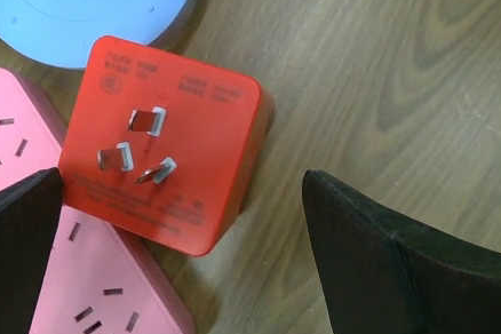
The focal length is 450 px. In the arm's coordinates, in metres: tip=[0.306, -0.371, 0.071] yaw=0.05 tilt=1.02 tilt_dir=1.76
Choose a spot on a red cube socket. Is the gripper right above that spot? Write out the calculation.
Red cube socket: at (167, 130)
Where the gripper would land: (182, 177)
Gap right in the picture ≈ -0.002 m
Gap up in the picture ≈ 0.014 m
Picture right, in the arm's axes = (cos(yaw), sin(yaw)) = (cos(0.05), sin(0.05)) = (0.999, 0.050)
Picture up, in the arm's axes = (-sin(yaw), cos(yaw)) = (-0.050, 0.999)
Move = gap right × picture right + gap up × picture up = -0.002 × (0.999, 0.050) + 0.014 × (-0.050, 0.999) = (-0.003, 0.014) m
Target = tip + move = (0.306, -0.371) + (-0.003, 0.014) = (0.303, -0.357) m
Distance to move = √((-0.003)² + 0.014²) = 0.014 m
Lined up (within 0.02 m)? 0.014 < 0.02, so yes
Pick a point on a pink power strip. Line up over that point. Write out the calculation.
Pink power strip: at (111, 327)
Where the gripper would land: (182, 177)
Gap right in the picture ≈ -0.034 m
Gap up in the picture ≈ -0.057 m
Picture right, in the arm's axes = (cos(yaw), sin(yaw)) = (cos(0.05), sin(0.05)) = (0.999, 0.050)
Picture up, in the arm's axes = (-sin(yaw), cos(yaw)) = (-0.050, 0.999)
Move = gap right × picture right + gap up × picture up = -0.034 × (0.999, 0.050) + (-0.057) × (-0.050, 0.999) = (-0.031, -0.059) m
Target = tip + move = (0.306, -0.371) + (-0.031, -0.059) = (0.275, -0.430) m
Distance to move = √((-0.031)² + (-0.059)²) = 0.067 m
Already lined up (within 0.02 m)? 0.067 ≥ 0.02, so no
